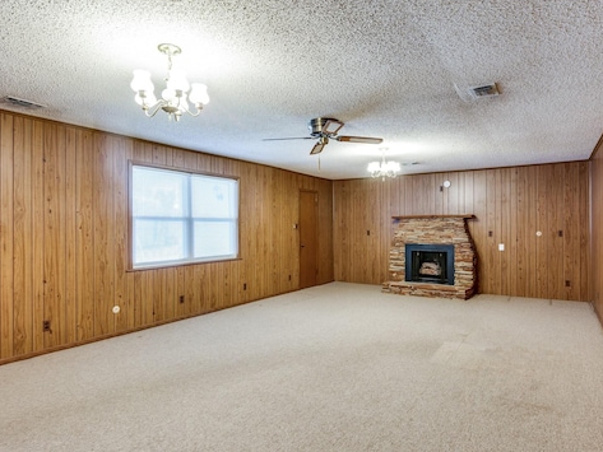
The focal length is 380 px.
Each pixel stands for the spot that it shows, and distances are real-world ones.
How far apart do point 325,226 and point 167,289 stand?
4393mm

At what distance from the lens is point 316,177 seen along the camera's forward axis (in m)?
8.54

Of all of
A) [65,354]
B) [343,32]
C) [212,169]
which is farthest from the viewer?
[212,169]

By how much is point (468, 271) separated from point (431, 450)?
5.28 meters

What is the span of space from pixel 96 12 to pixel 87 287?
130 inches

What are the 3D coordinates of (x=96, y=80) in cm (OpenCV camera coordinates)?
(-159, -113, 310)

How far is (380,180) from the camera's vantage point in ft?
28.0

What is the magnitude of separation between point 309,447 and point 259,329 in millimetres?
2725

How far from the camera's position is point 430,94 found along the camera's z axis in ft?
10.8

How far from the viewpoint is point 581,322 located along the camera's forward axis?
4840mm

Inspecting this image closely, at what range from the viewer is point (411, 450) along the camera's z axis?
2.16 meters

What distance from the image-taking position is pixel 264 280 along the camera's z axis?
702cm

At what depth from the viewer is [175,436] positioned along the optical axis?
241 cm

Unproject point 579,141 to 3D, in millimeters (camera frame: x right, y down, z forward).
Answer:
(3718, -1122, 4967)

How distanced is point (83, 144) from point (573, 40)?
184 inches

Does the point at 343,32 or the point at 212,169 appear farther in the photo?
the point at 212,169

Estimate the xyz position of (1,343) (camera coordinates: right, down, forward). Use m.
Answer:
(-2.87, 1.13, 3.81)

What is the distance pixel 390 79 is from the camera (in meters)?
2.98

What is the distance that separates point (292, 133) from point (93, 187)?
239 centimetres

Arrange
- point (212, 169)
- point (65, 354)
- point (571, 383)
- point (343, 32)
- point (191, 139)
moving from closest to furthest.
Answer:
point (343, 32)
point (571, 383)
point (65, 354)
point (191, 139)
point (212, 169)

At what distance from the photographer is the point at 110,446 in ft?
7.61

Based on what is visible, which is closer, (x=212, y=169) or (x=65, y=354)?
(x=65, y=354)

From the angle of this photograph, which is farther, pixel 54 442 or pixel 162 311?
pixel 162 311
